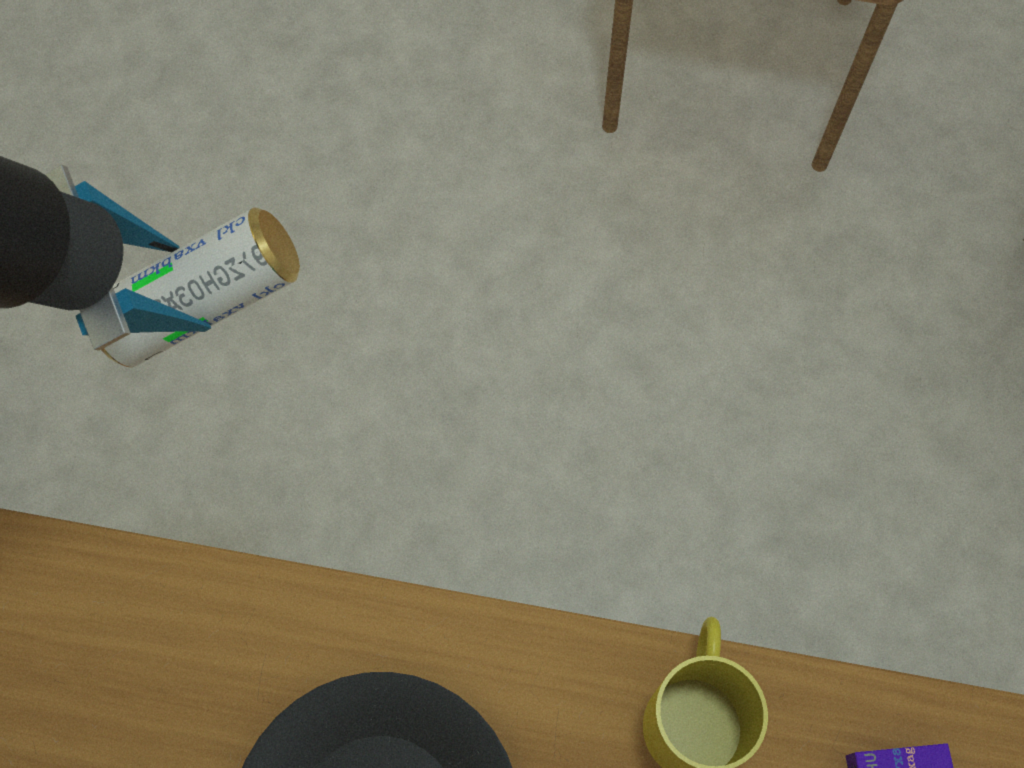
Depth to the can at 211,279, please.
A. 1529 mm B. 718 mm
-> B
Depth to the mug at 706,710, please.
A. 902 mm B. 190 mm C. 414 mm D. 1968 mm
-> A
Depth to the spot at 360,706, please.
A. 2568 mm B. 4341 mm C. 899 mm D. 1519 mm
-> C
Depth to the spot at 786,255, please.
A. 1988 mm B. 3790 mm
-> A
